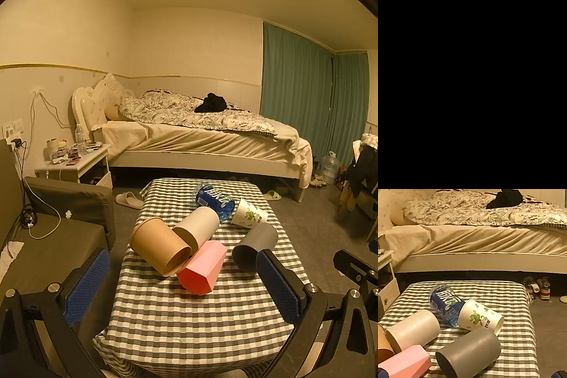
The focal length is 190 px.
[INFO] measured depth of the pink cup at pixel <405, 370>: 10.9 inches
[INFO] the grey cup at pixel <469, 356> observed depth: 11.4 inches
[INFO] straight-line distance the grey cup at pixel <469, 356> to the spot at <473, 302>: 5.7 inches
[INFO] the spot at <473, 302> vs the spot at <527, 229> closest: the spot at <473, 302>
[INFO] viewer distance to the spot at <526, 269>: 53.8 inches
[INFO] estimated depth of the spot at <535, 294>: 59.3 inches
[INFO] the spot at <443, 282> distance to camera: 26.1 inches
